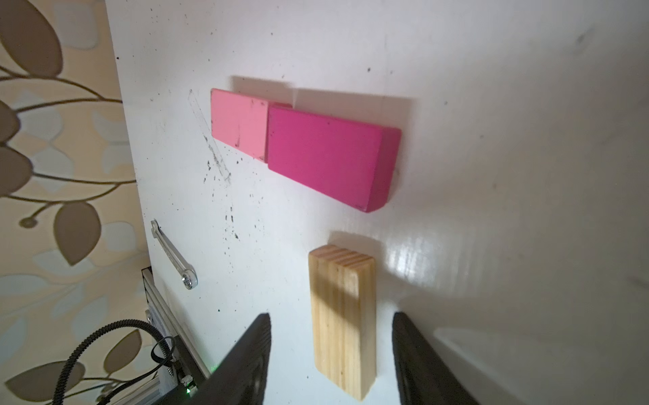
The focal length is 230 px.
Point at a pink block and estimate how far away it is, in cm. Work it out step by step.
Location: (336, 155)
Edge pixels: (321, 192), (335, 118)
Apparent size = √((335 − 321)² + (192 − 118)²) = 75 px
Actual size ≈ 2.7 cm
Depth = focal length × actual size ÷ apparent size = 230 × 2.7 ÷ 75 = 8.3 cm
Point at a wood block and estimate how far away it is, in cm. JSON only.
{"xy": [341, 270], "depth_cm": 9.5}
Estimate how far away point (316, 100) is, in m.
0.101
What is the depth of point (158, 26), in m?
0.206
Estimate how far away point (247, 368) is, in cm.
7.2
